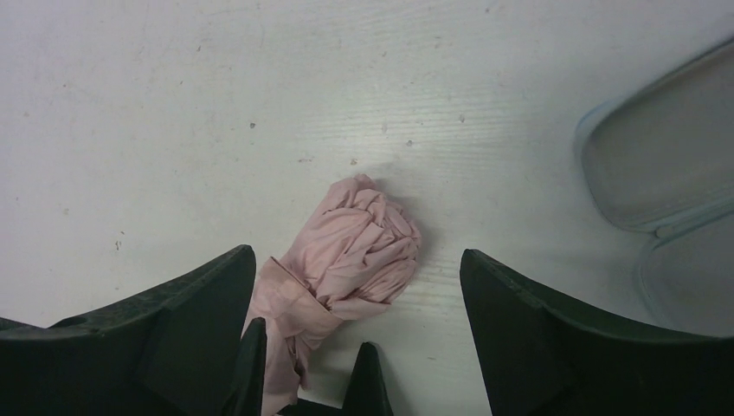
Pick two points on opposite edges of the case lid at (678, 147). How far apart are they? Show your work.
True span: about 7.8 cm
Endpoints: (647, 87), (713, 215)
Span in pixels = sqrt((713 - 647)^2 + (215 - 87)^2) = 144 px
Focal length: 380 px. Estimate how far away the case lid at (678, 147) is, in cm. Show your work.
Distance = focal length * true span / span in pixels = 380 * 7.8 / 144 = 20.6 cm
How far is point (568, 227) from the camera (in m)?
0.226
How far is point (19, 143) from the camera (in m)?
0.419
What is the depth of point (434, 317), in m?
0.261
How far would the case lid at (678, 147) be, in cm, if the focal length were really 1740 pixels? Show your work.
Distance = focal length * true span / span in pixels = 1740 * 7.8 / 144 = 94.2 cm
